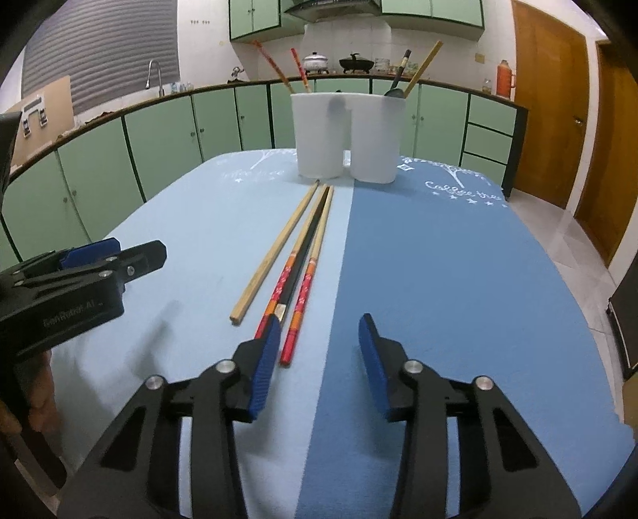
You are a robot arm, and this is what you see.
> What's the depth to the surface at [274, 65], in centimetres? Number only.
23.6
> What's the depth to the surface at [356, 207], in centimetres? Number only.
26.6
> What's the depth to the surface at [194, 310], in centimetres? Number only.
15.8
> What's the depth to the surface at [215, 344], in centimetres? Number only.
13.6
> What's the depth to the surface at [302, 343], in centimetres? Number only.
13.8
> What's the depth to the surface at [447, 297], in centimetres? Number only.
16.1
